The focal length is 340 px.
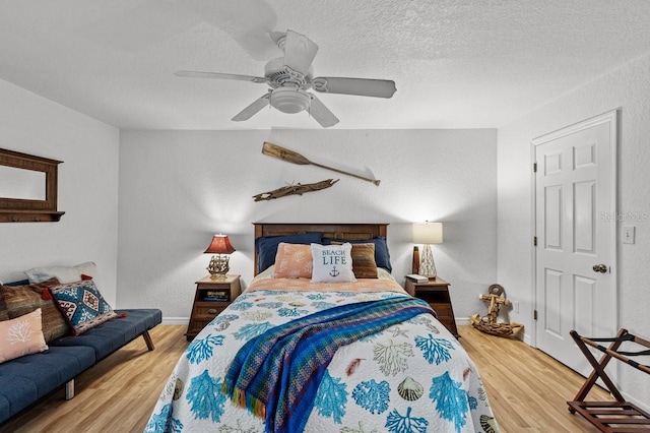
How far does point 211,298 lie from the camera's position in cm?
376

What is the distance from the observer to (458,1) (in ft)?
5.87

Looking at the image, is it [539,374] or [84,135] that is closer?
[539,374]

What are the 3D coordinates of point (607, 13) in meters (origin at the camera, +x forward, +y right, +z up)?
(1.90, 1.57, 1.12)

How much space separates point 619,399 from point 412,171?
2.78 metres

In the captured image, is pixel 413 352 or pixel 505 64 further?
pixel 505 64

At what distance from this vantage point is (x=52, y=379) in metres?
2.09

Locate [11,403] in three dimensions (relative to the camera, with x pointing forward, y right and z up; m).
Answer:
(1.81, -1.66, -0.99)

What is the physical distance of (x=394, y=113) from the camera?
3590mm

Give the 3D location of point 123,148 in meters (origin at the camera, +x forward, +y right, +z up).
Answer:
(4.23, -2.49, 0.84)

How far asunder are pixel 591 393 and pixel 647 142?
1873 mm

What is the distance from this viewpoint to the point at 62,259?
3.41m

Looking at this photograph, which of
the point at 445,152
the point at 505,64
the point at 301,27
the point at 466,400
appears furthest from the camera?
the point at 445,152

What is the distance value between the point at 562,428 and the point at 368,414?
4.74 feet

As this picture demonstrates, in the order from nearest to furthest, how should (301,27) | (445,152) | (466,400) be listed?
1. (466,400)
2. (301,27)
3. (445,152)

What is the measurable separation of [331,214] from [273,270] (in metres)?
1.09

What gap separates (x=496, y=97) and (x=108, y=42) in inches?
123

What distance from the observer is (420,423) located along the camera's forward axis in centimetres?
162

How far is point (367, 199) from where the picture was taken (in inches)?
167

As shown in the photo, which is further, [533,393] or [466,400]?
[533,393]

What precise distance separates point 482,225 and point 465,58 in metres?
2.38

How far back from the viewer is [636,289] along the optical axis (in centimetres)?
241

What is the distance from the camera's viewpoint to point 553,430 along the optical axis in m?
2.13
